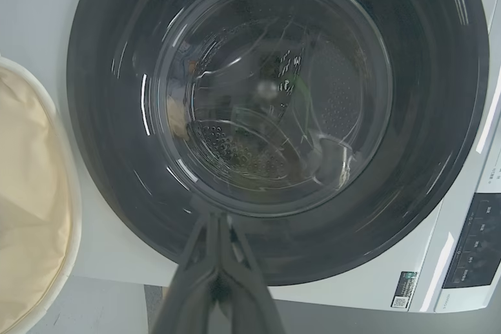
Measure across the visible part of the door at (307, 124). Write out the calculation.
Actual size ≈ 48.6 cm
Opposite edges: (73, 124), (477, 124)
Size in pixels = 477 - 73 = 404 px
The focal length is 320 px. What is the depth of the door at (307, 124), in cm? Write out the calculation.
Distance = focal length * actual size / size in pixels = 320 * 48.6 / 404 = 38.5 cm
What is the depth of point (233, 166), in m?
0.469
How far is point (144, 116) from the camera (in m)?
0.436
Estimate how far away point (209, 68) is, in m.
0.438
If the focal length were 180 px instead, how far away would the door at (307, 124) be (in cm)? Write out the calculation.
Distance = focal length * actual size / size in pixels = 180 * 48.6 / 404 = 21.7 cm
